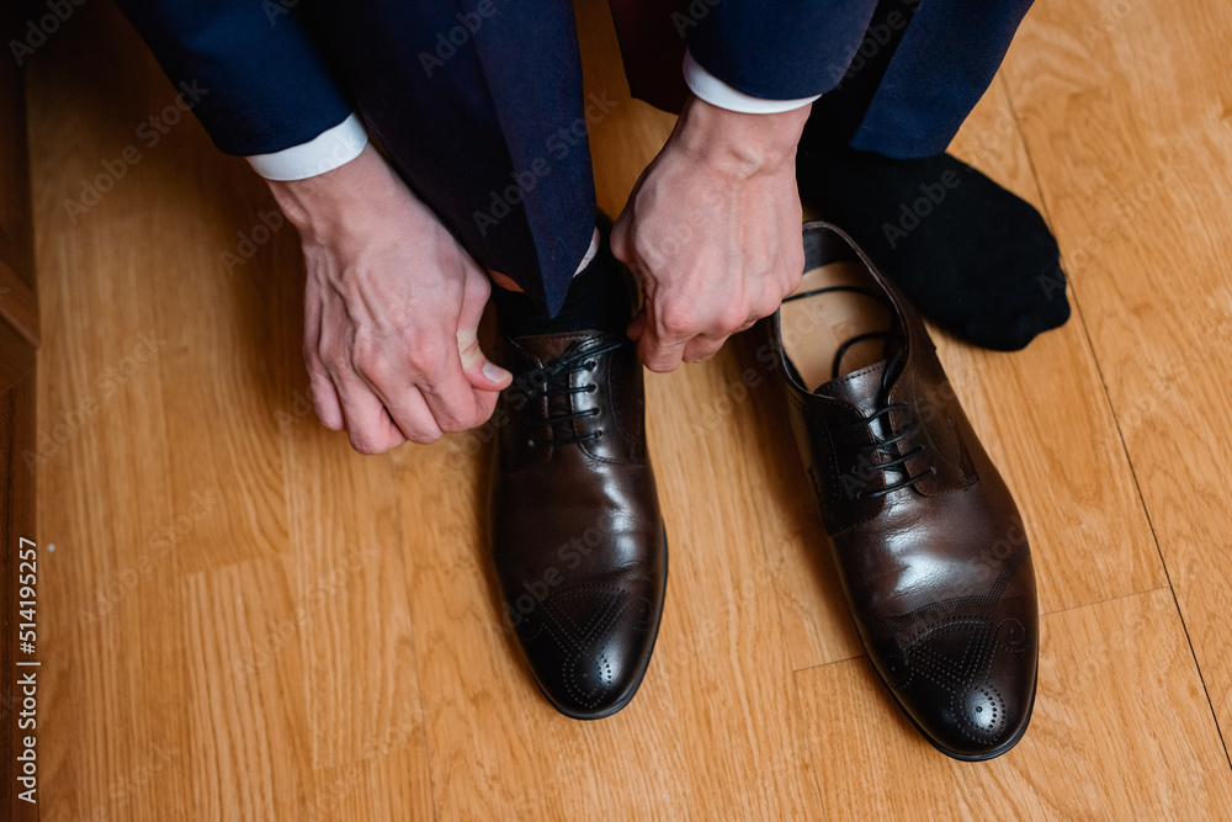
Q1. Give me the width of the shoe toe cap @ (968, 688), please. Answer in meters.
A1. Around 0.082 m

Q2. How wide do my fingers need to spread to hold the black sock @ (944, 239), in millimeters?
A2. Around 97 mm

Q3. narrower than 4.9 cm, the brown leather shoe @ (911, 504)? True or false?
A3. False

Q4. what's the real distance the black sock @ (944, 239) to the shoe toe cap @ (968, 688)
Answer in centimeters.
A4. Around 30.1 cm

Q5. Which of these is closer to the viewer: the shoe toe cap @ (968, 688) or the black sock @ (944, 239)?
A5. The shoe toe cap

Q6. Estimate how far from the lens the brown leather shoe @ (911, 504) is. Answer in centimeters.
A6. Around 66.7 cm

